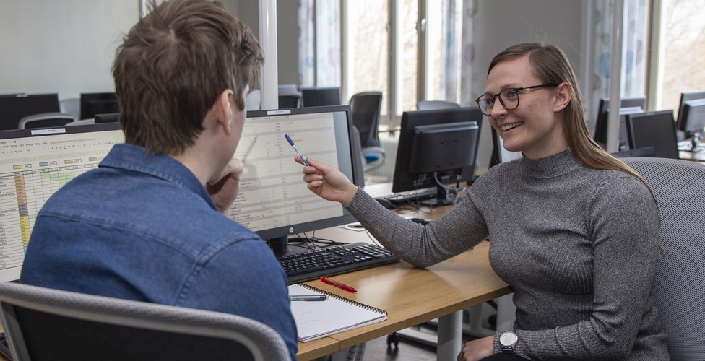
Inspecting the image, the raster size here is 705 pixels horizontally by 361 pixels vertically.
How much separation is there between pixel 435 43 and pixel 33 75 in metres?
3.84

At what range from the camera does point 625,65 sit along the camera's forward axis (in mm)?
4992

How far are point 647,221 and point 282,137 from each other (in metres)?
0.97

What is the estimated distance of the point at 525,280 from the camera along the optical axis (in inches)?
63.8

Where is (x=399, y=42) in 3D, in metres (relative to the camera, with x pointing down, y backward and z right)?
(-1.36, -6.79, 0.47)

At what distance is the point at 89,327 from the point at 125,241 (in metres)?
0.10

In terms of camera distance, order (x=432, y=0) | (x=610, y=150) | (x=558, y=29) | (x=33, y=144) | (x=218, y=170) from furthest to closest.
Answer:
(x=432, y=0)
(x=558, y=29)
(x=610, y=150)
(x=33, y=144)
(x=218, y=170)

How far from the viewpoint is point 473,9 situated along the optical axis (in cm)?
589

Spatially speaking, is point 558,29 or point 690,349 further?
point 558,29

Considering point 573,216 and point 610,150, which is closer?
point 573,216

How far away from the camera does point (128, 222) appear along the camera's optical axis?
32.2 inches

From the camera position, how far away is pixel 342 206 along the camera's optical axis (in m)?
2.03

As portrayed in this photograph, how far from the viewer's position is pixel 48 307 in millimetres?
757

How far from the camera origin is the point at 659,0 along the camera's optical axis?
4980 millimetres

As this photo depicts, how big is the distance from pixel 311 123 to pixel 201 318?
1.32m

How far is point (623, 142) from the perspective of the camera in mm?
3807

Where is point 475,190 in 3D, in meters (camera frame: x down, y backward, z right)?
(0.03, -1.79, 0.32)

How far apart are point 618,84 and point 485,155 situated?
3411 millimetres

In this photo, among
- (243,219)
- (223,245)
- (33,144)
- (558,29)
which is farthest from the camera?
(558,29)

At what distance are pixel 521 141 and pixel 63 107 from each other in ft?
18.5

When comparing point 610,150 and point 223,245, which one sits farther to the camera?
point 610,150

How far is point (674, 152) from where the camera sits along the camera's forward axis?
3719 mm

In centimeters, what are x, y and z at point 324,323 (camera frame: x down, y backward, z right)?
(29, -142, -6)
